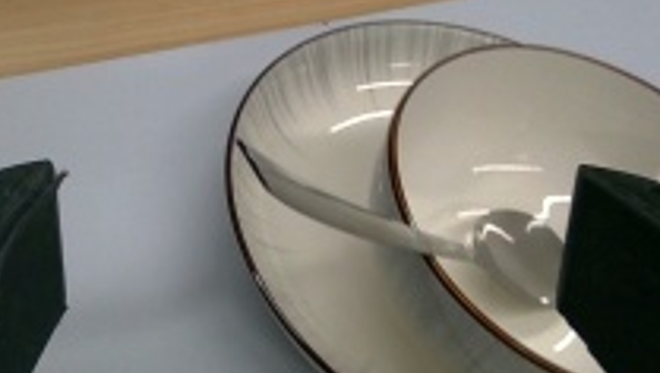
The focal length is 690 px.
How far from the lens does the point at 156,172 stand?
25.0 cm

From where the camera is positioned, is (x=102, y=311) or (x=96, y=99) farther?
(x=96, y=99)

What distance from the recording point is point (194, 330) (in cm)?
21.7

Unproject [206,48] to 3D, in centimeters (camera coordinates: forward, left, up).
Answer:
(29.7, 5.5, 6.1)

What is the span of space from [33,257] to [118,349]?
5.30 inches

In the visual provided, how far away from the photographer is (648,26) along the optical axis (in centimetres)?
39.4

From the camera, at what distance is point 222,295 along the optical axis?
22.7cm

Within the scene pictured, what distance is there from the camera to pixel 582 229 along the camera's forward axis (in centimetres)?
10.1

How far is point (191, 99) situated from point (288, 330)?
12.3cm

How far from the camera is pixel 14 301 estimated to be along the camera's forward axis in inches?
3.01

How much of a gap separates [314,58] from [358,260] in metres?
0.084

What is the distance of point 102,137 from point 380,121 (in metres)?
0.113

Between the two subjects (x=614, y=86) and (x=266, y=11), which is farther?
(x=266, y=11)

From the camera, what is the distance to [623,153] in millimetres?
232

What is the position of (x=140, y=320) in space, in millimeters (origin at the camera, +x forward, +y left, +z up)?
(214, 61, -43)

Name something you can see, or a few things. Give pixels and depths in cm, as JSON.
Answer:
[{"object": "bowl", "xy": [588, 146], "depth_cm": 23.4}, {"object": "saucer", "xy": [304, 267], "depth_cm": 23.1}]

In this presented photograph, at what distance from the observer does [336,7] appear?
375mm

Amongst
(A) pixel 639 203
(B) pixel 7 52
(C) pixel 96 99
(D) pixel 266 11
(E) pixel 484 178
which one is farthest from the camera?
(D) pixel 266 11
